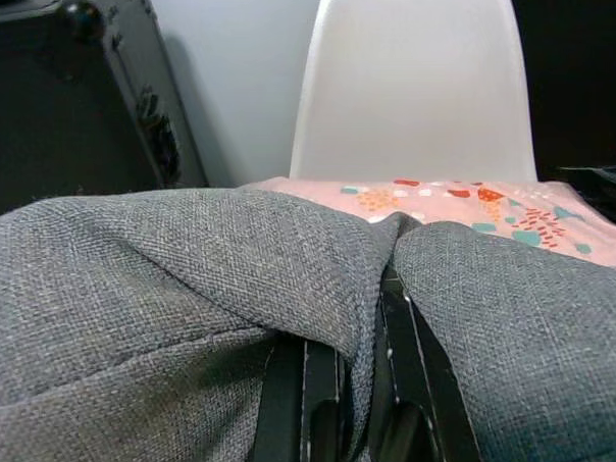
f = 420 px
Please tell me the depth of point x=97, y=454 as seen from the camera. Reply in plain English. Approximately 63 millimetres.
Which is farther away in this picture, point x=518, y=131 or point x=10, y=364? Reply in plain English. I think point x=518, y=131.
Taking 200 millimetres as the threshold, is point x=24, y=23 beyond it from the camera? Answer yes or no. Yes.
